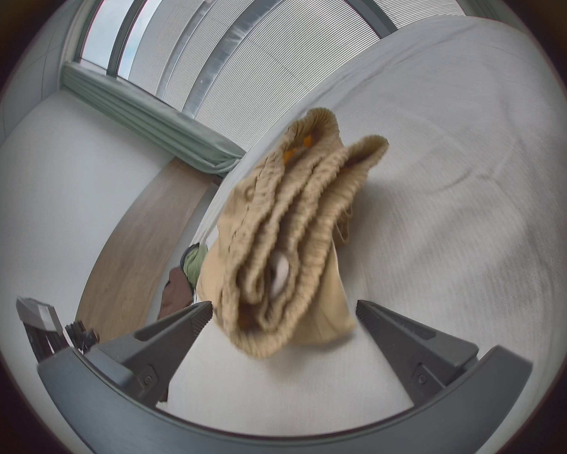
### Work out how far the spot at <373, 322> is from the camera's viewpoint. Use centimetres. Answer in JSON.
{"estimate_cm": 6.2}

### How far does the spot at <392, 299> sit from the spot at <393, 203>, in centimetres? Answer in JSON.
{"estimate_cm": 6.0}

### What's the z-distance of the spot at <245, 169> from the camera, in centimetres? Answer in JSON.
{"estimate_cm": 63.7}

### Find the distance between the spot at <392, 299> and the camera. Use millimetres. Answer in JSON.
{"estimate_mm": 65}

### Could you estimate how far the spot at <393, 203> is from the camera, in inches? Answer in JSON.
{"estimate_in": 3.5}

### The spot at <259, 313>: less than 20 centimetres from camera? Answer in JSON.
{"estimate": true}

